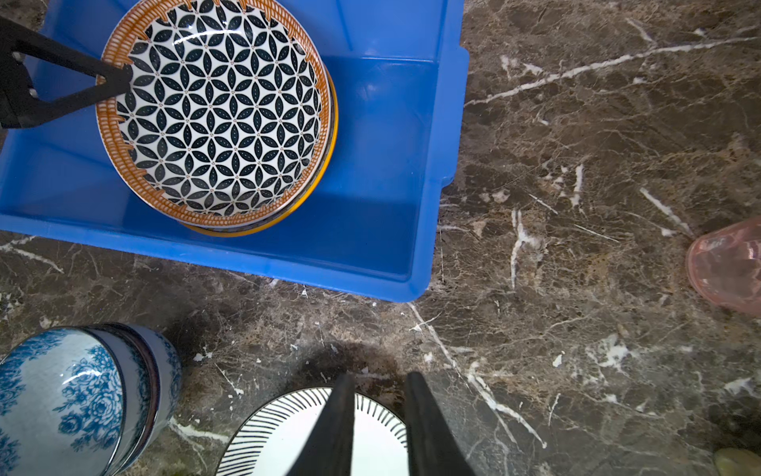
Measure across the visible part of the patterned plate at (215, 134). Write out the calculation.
Actual span ≈ 20.5 cm
Edge pixels: (97, 114), (333, 114)
Apparent span = 333 - 97 = 236 px
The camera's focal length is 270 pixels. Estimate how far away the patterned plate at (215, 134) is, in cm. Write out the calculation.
Depth = focal length × actual span / apparent span = 270 × 20.5 / 236 = 23.5 cm
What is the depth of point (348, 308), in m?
0.267
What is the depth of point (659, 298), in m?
0.233
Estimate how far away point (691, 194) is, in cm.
24.0
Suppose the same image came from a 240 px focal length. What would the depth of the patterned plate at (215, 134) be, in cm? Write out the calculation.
Depth = focal length × actual span / apparent span = 240 × 20.5 / 236 = 20.8 cm
